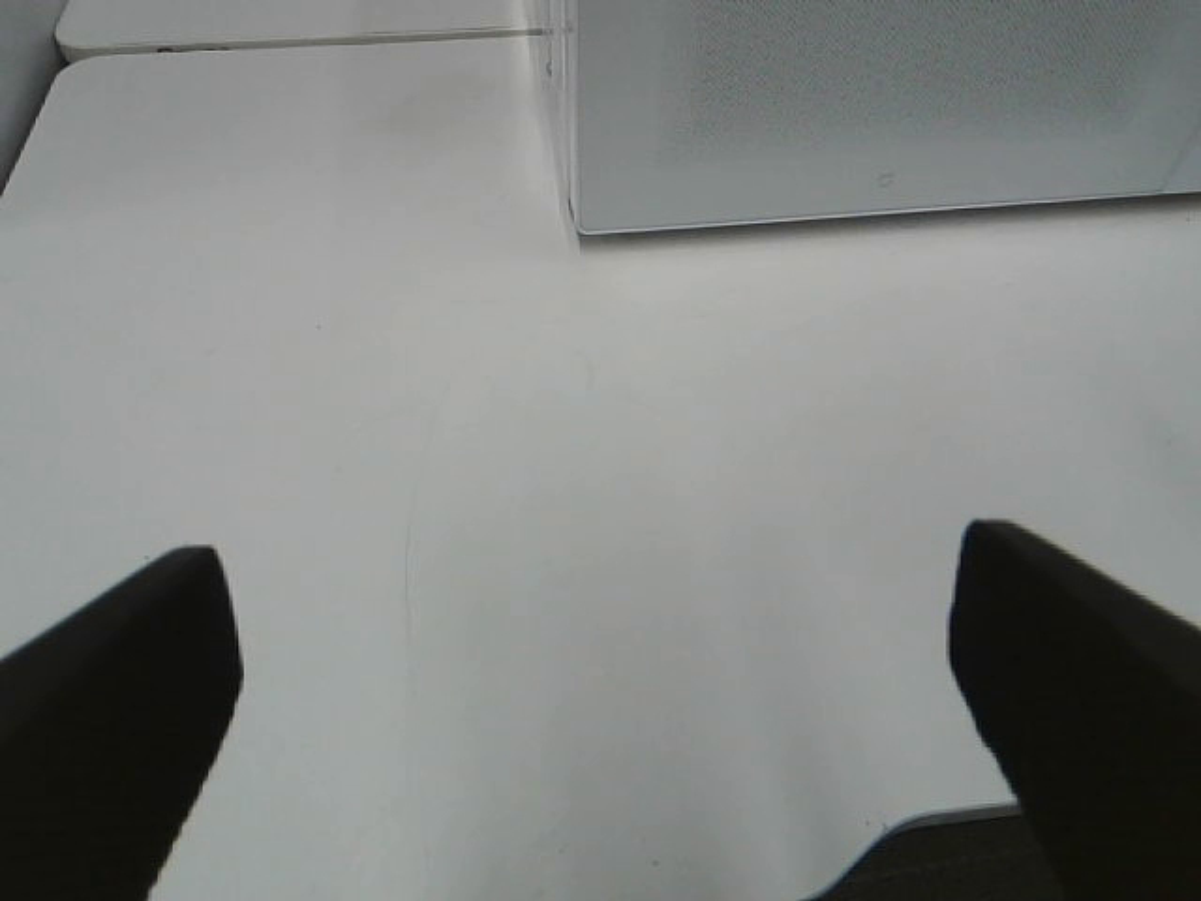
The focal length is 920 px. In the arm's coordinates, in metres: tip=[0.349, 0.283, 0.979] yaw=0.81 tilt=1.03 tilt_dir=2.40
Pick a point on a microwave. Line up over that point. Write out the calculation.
Microwave: pixel (702, 111)
Spot straight below the gripper: below the picture
Offset right in the picture ≈ 0.052 m
Offset up in the picture ≈ 0.355 m
Picture right, in the arm's axes = (cos(yaw), sin(yaw)) = (cos(0.81), sin(0.81)) = (0.689, 0.724)
Picture up, in the arm's axes = (-sin(yaw), cos(yaw)) = (-0.724, 0.689)
Move = offset right × picture right + offset up × picture up = 0.052 × (0.689, 0.724) + 0.355 × (-0.724, 0.689) = (-0.221, 0.282) m
New position = tip + move = (0.349, 0.283) + (-0.221, 0.282) = (0.128, 0.565) m
Distance to move = √((-0.221)² + 0.282²) = 0.358 m
Lined up before the move (within 0.02 m)? 0.358 ≥ 0.02, so no
